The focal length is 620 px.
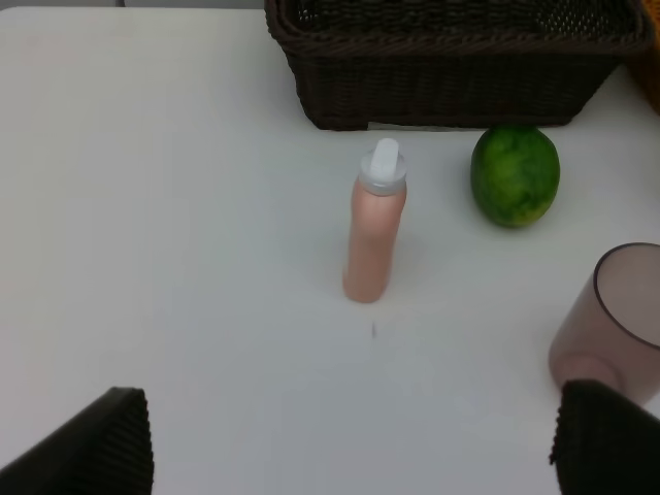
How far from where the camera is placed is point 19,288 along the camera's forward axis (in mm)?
423

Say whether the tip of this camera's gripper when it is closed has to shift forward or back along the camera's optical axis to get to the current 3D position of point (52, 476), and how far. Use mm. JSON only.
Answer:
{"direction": "back", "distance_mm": 36}

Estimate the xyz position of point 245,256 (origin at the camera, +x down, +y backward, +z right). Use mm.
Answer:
(3, -451, -65)

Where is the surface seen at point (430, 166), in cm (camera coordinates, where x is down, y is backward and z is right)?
(-7.0, -51.6, 7.8)

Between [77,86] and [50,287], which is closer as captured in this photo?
[50,287]

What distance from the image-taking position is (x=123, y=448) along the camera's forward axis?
10.8cm

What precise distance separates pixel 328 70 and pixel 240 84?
0.384ft

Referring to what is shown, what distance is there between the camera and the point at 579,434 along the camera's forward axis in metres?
0.111

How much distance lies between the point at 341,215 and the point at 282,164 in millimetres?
70

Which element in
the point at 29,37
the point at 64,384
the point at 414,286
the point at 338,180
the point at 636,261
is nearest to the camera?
the point at 636,261

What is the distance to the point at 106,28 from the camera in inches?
23.32

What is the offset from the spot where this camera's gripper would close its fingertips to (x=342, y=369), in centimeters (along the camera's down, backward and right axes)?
(4.6, -28.0, 0.1)

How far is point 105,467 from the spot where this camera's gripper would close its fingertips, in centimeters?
4.6

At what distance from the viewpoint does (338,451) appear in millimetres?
372

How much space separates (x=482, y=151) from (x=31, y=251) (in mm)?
330

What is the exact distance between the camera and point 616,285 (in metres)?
0.362

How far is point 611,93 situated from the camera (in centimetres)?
58.6

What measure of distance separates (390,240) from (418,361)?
86mm

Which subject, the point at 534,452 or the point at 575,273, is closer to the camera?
the point at 534,452

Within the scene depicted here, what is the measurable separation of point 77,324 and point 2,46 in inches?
12.16

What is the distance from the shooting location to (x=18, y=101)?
52.7 centimetres

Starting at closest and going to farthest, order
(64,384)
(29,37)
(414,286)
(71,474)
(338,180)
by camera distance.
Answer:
(71,474) < (64,384) < (414,286) < (338,180) < (29,37)

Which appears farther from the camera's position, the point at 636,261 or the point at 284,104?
the point at 284,104

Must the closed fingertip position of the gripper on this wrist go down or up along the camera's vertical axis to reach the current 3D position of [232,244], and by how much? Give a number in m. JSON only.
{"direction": "up", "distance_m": 0.035}

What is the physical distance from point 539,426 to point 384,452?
0.099 meters

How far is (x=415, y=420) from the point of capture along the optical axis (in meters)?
0.387

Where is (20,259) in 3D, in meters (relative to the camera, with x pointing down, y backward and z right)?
(0.005, -0.436, -0.218)
